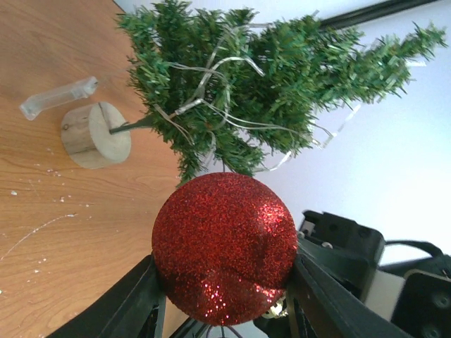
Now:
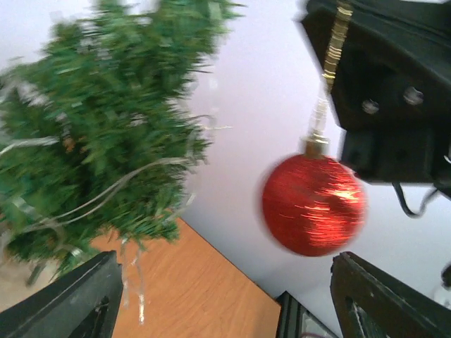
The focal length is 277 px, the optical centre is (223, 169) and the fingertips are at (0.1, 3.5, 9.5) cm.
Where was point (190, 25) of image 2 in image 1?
[371, 78]
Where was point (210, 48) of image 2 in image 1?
[367, 98]
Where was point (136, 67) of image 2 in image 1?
[322, 72]
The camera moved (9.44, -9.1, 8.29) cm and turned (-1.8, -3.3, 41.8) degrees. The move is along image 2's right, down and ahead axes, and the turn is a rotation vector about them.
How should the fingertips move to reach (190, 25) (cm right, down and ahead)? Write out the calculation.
Same point in image 1: (371, 78)
Lens distortion: small
Without the rotation = (371, 78) rotated by (1.8, 3.3, -41.8) degrees = (286, -18)
Parallax in x = 286 - 190 = 96 px
Pixels from centre = 286 - 223 = 63 px
Depth = (focal length * move right - pixels from centre * move ahead) / parallax = (277 * 9.44 - 63 * 8.29) / 96 = (2614.88 - 522.27) / 96 = 2092.61 / 96 = 21.8 cm
Right of the camera ~ -2.6 cm
Down from the camera ~ -11.5 cm
Offset = (right, down, depth) - fingertips = (-2.6, -11.5, 21.8) - (0.1, 3.5, 9.5) = (-2.7, -15.0, 12.3) cm
Is that point where the fingertips would close? no
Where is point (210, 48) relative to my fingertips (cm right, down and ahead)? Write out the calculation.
Same point in image 1: (367, 98)
Lens distortion: small
Without the rotation = (367, 98) rotated by (1.8, 3.3, -41.8) degrees = (297, 1)
Parallax in x = 297 - 210 = 87 px
Pixels from centre = 297 - 223 = 74 px
Depth = (focal length * move right - pixels from centre * move ahead) / parallax = (277 * 9.44 - 74 * 8.29) / 87 = (2614.88 - 613.46) / 87 = 2001.42 / 87 = 23.0 cm
Right of the camera ~ -1.1 cm
Down from the camera ~ -10.2 cm
Offset = (right, down, depth) - fingertips = (-1.1, -10.2, 23.0) - (0.1, 3.5, 9.5) = (-1.2, -13.7, 13.5) cm
Is that point where the fingertips would close? no
